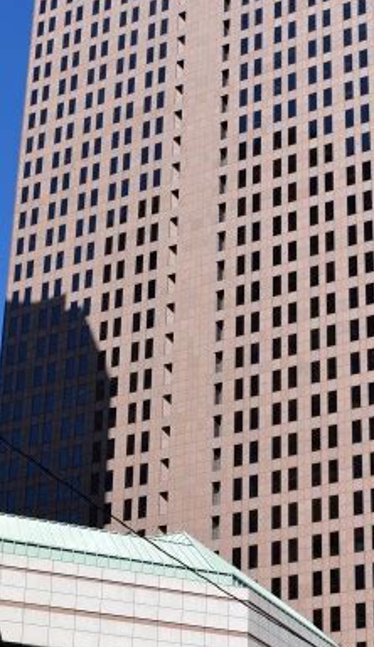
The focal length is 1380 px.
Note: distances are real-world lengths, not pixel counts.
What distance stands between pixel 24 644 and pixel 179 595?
764 centimetres

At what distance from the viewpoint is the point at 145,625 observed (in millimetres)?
57300

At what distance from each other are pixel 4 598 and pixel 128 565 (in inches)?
266

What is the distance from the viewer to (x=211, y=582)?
2339 inches

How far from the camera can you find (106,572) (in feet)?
188

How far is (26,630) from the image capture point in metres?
54.4

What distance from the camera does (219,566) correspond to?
65483 mm

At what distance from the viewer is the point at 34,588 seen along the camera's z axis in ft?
181

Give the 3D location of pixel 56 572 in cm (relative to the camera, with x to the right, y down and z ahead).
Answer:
(-531, 1010, 5609)

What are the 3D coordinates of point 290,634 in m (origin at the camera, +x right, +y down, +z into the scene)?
(4.99, 15.00, 65.97)

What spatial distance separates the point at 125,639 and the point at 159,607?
7.32 ft

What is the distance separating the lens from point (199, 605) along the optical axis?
5918 centimetres

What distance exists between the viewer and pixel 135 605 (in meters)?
57.5

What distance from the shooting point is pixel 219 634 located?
2330 inches

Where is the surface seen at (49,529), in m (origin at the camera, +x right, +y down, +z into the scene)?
(-6.07, 9.14, 61.15)
